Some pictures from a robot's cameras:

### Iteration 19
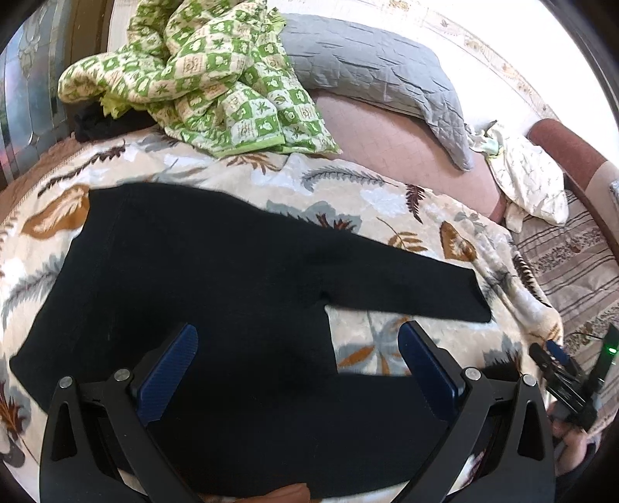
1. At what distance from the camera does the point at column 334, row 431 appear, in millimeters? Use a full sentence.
The estimated depth of the point at column 334, row 431 from the camera is 149 millimetres.
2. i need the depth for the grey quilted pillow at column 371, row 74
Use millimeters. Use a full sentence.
From where the picture was taken, the grey quilted pillow at column 371, row 74 is about 394 millimetres away.
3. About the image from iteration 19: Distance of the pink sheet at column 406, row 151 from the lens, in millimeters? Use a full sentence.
The distance between the lens and the pink sheet at column 406, row 151 is 521 millimetres.
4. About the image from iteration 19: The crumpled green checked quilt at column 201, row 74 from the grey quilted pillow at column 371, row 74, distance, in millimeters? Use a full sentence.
Measured in 3D, the distance from the crumpled green checked quilt at column 201, row 74 to the grey quilted pillow at column 371, row 74 is 351 millimetres.

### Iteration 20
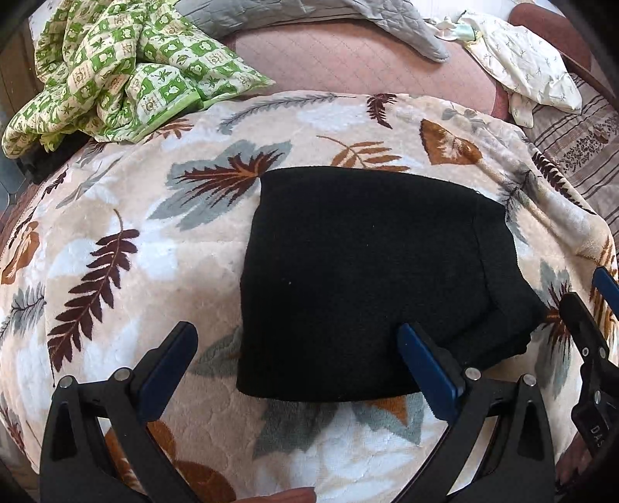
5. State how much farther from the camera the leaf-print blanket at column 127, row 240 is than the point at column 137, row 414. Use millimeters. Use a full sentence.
Compared with the point at column 137, row 414, the leaf-print blanket at column 127, row 240 is farther from the lens by 142 millimetres.
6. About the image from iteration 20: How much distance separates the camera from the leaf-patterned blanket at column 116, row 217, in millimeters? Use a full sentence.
The leaf-patterned blanket at column 116, row 217 has a depth from the camera of 205 millimetres.
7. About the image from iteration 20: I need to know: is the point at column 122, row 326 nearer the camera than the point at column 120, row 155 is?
Yes.
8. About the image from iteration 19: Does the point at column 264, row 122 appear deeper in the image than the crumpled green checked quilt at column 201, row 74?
Yes.
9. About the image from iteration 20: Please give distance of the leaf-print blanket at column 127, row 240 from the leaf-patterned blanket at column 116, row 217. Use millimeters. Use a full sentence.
The leaf-patterned blanket at column 116, row 217 lies at a distance from the leaf-print blanket at column 127, row 240 of about 47 millimetres.
